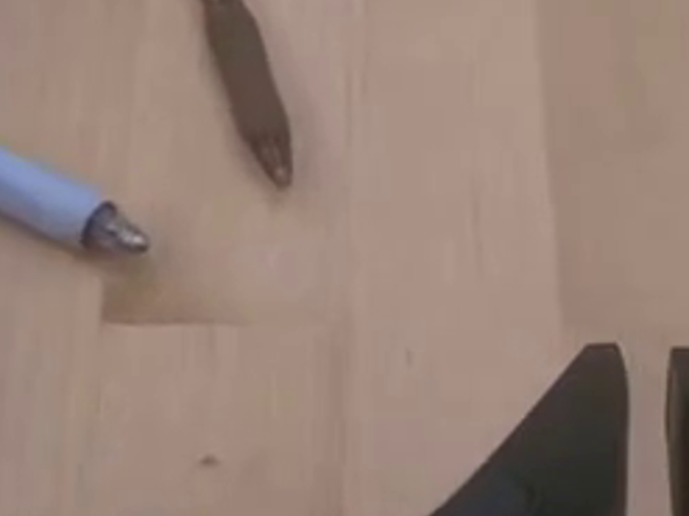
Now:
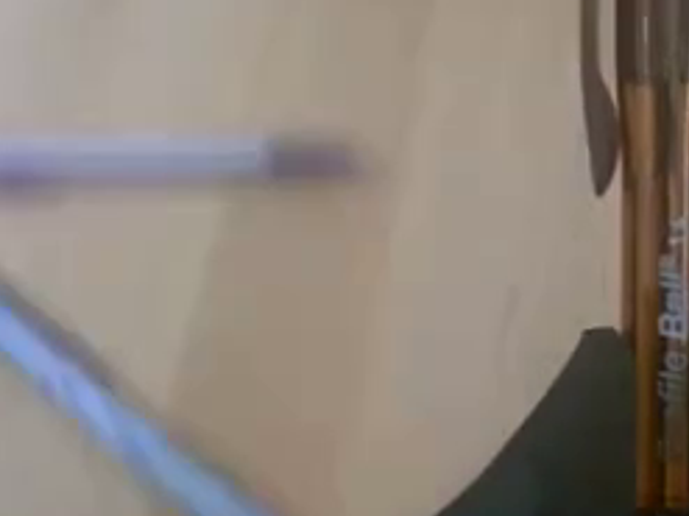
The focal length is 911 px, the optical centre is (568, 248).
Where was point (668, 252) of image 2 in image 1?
moved
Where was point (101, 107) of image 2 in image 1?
out of view
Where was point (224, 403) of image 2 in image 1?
out of view
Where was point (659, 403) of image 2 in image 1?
moved
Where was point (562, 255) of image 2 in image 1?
out of view
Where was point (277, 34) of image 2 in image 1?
out of view
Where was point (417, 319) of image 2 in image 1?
out of view
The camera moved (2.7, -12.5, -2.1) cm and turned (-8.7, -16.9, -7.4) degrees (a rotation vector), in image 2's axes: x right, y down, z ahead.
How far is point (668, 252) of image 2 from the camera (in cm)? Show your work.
Match in image 1: it moved, so can't triangulate
Depth ≈ 8.9 cm
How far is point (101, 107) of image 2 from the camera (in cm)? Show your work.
Match in image 1: out of view, so can't triangulate
Depth ≈ 25.5 cm
